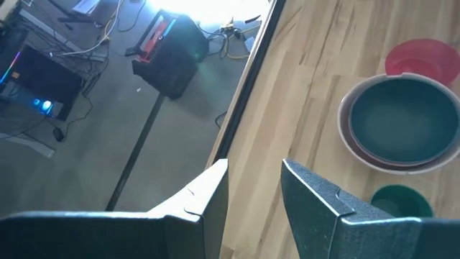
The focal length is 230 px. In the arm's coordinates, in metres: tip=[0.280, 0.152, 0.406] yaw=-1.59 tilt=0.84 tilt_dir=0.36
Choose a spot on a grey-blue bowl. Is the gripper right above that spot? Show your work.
Grey-blue bowl: pixel (399, 118)
Going straight down, the gripper lands at: (317, 218)
Offset right in the image ≈ 0.166 m
Offset up in the image ≈ 0.159 m
Image right, in the arm's axes = (cos(yaw), sin(yaw)) = (cos(-1.59), sin(-1.59)) = (-0.019, -1.000)
Image up, in the arm's axes = (-sin(yaw), cos(yaw)) = (1.000, -0.019)
Move = offset right × image right + offset up × image up = 0.166 × (-0.019, -1.000) + 0.159 × (1.000, -0.019) = (0.156, -0.169) m
Target = tip + move = (0.280, 0.152) + (0.156, -0.169) = (0.436, -0.017) m
Length of the move = √(0.156² + (-0.169)²) = 0.230 m
Lined up (within 0.02 m)? 0.230 ≥ 0.02, so no
